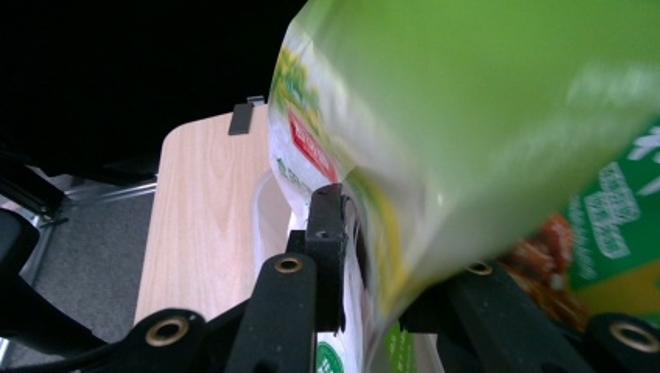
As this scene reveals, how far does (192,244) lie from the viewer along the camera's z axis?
280 millimetres

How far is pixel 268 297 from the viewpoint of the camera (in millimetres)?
60

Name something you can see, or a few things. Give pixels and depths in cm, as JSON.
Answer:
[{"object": "dark green bag", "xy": [614, 216], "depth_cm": 11.5}]

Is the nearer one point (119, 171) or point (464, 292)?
point (464, 292)

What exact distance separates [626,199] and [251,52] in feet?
2.507

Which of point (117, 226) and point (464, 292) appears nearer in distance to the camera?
point (464, 292)

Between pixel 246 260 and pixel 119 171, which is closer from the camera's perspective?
pixel 246 260

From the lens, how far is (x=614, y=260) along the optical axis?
111mm

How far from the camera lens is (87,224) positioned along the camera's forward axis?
114.2cm

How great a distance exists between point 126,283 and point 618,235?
3.806 ft

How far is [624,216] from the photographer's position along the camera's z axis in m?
0.112

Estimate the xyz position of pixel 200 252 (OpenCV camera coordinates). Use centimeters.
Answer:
(-10.5, 5.4, 27.4)

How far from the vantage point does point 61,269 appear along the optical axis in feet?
3.475

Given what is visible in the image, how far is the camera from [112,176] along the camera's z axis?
1153 mm

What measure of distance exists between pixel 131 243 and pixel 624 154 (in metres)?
1.223

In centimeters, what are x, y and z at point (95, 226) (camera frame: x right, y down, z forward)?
(-79.0, 13.4, 113.5)

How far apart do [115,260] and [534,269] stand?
1.198 m

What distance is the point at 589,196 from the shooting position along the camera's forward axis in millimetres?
126
